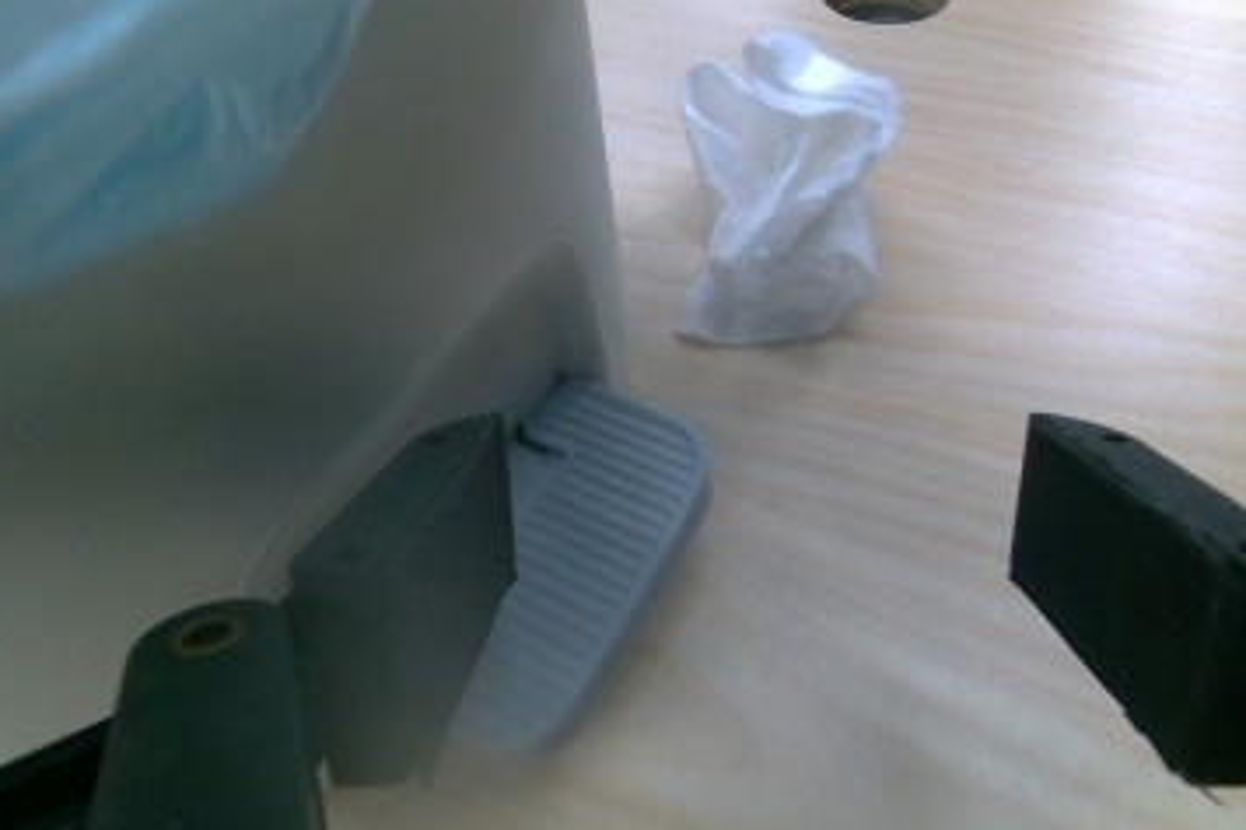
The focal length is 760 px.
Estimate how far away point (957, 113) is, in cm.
24.8
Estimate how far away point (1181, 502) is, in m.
0.076
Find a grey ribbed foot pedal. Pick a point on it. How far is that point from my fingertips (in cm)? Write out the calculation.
Where the fingertips would meet: at (758, 456), depth ~ 11.2 cm
Grey ribbed foot pedal: at (596, 520), depth ~ 13.9 cm
Forward = object depth - fingertip depth = 13.9 - 11.2 = 2.7 cm
Right of the fingertips ~ -2.7 cm
Down from the fingertips ~ 1.3 cm
Total distance = sqrt(forward**2 + right**2 + down**2) = sqrt(2.7**2 + (-2.7)**2 + 1.3**2) = 4.0 cm
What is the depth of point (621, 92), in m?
0.266
